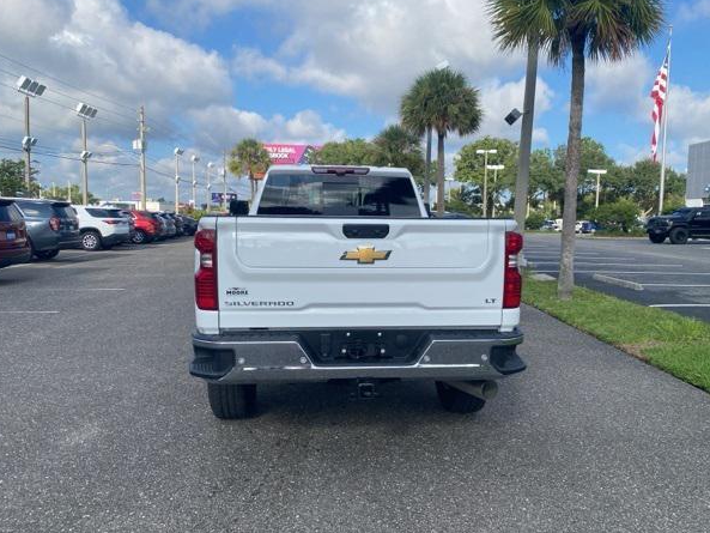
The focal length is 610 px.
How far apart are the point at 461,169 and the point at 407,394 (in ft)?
223

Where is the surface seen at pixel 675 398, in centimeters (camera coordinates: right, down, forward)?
(290, 119, 543)

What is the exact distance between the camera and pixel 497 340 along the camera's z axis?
389 cm

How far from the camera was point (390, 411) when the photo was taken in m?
5.04

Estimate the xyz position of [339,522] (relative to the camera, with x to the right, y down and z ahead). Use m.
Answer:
(-0.08, 1.36, 3.23)

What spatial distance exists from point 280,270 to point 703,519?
2772mm

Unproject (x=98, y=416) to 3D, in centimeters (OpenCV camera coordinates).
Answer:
(-204, 119, 486)

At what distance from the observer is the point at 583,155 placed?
7135cm

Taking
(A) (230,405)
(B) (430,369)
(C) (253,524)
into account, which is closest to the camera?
(C) (253,524)

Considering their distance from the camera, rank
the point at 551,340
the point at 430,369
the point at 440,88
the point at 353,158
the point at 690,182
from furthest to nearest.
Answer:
the point at 353,158
the point at 690,182
the point at 440,88
the point at 551,340
the point at 430,369

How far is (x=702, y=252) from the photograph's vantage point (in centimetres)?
2457

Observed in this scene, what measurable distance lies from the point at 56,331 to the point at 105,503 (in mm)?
5413

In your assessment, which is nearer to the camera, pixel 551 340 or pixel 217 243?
pixel 217 243

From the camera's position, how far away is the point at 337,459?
405 centimetres

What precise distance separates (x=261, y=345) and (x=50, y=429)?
2045 mm

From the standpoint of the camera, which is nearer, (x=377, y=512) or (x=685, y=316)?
(x=377, y=512)

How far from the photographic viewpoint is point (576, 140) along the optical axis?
10.5m

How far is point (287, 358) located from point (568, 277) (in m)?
8.12

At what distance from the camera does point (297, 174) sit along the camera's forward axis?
5878mm

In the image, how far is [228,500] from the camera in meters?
3.48

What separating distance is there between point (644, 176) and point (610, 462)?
253 feet

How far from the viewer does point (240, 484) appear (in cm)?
368

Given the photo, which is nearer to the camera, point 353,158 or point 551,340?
point 551,340
